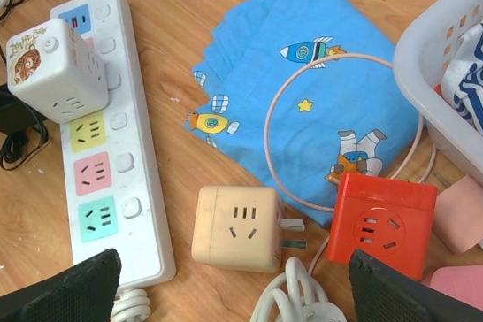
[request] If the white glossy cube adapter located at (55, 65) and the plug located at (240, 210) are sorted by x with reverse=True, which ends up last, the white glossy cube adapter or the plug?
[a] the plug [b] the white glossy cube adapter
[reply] [b]
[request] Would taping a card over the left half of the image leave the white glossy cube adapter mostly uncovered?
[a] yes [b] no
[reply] [b]
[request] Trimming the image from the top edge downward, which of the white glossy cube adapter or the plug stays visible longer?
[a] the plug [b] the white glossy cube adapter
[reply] [a]
